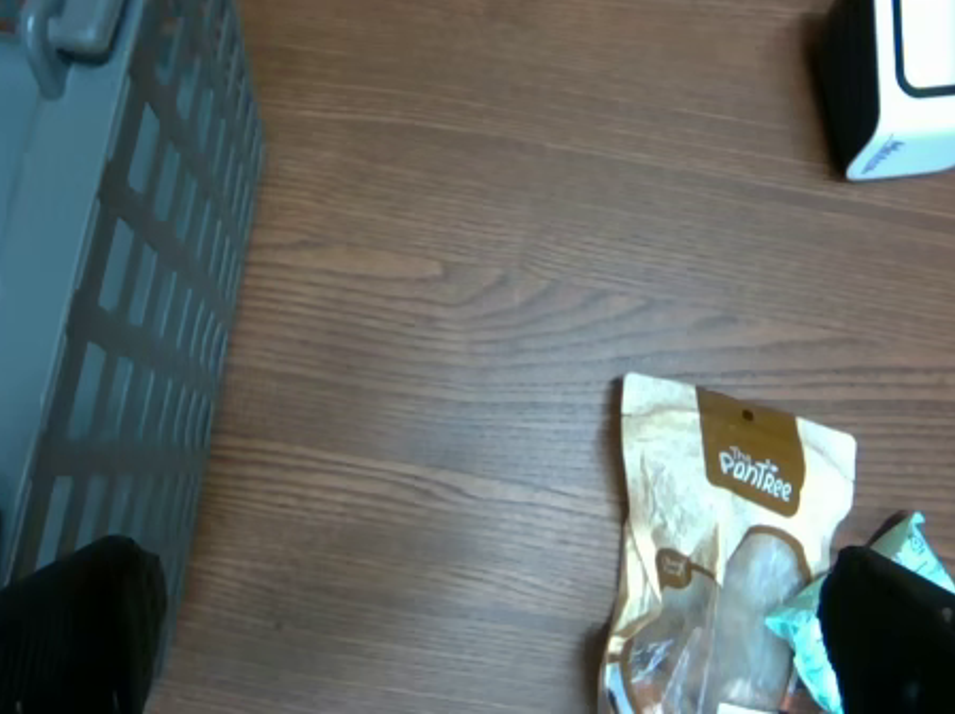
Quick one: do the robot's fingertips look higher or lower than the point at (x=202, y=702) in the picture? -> Higher
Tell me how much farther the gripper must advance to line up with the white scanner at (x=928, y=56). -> Approx. 36.1 centimeters
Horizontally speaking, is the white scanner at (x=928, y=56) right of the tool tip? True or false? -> True
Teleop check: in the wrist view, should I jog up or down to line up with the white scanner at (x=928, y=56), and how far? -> Up: 4.2 centimeters
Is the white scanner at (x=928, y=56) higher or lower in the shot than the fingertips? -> Higher
